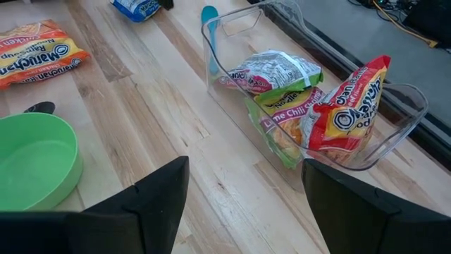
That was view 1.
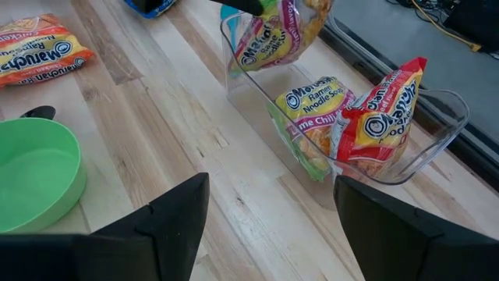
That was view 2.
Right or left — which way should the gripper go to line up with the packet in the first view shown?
Left.
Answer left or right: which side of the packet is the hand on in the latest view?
Right.
